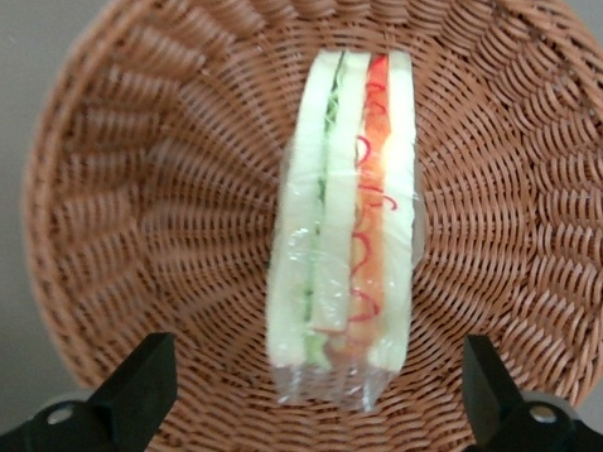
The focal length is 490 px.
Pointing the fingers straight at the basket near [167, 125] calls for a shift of 9.0 cm to the left and 6.7 cm up.
